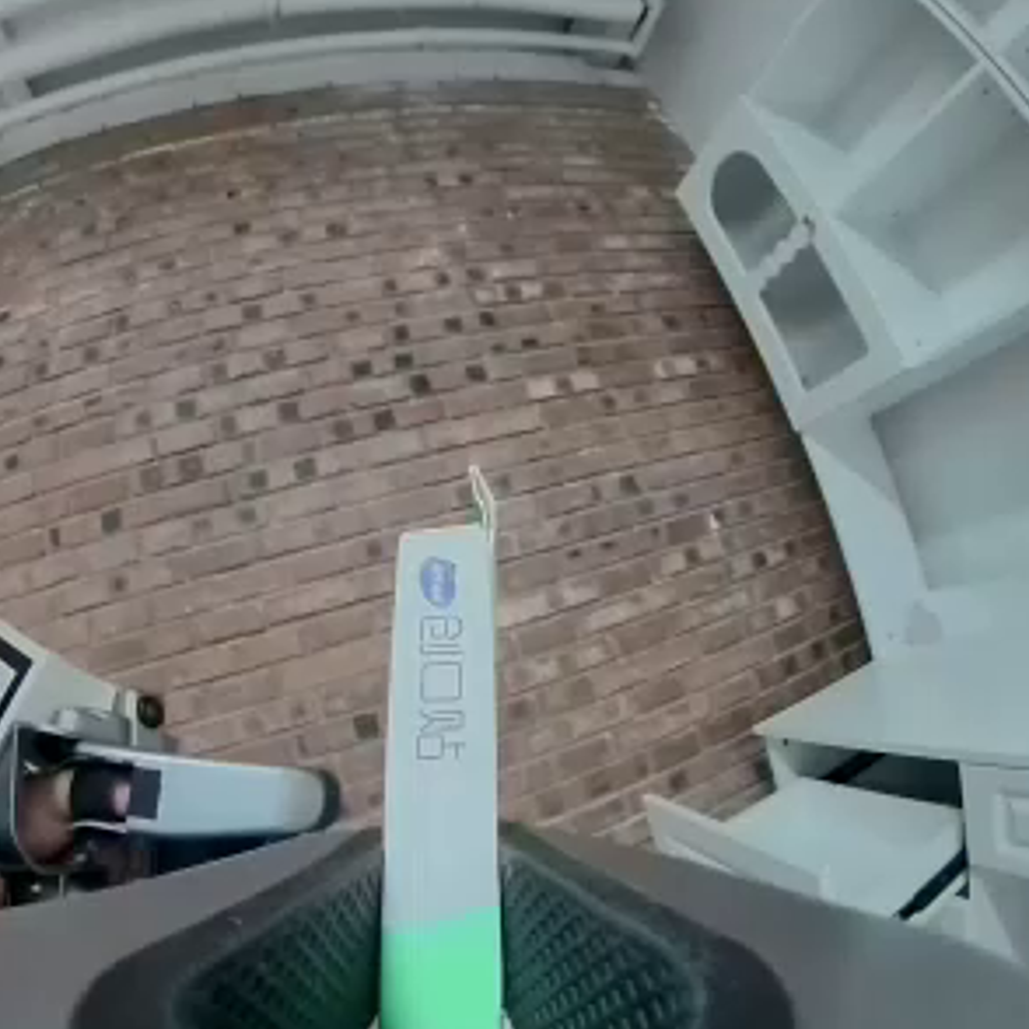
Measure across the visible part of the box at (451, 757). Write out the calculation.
Actual size ≈ 2.3 cm
Endpoints: (386, 757), (495, 757)
Size in pixels = 495 - 386 = 109 px
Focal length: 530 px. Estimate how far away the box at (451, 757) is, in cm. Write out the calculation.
Distance from the camera = focal length × actual size / size in pixels = 530 × 2.3 / 109 = 11.2 cm
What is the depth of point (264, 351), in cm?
95.4
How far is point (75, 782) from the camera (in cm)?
19.2
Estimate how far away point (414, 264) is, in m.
1.04
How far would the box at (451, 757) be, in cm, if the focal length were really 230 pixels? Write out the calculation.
Distance from the camera = focal length × actual size / size in pixels = 230 × 2.3 / 109 = 4.9 cm
